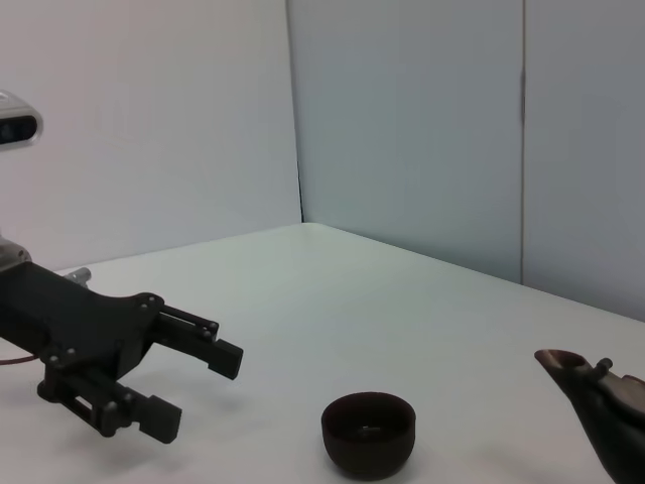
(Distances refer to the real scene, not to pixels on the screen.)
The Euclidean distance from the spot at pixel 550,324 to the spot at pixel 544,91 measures 21.4 centimetres.
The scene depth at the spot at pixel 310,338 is 50.7 centimetres.
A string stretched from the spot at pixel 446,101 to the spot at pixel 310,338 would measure 31.1 centimetres.
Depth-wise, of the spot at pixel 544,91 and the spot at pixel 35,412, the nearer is the spot at pixel 35,412.
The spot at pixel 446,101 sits 65.8 centimetres from the camera.
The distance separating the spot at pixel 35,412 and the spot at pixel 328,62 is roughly 55.6 centimetres.
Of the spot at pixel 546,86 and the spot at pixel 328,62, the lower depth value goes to the spot at pixel 546,86.
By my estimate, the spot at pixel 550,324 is 50.9 centimetres from the camera.
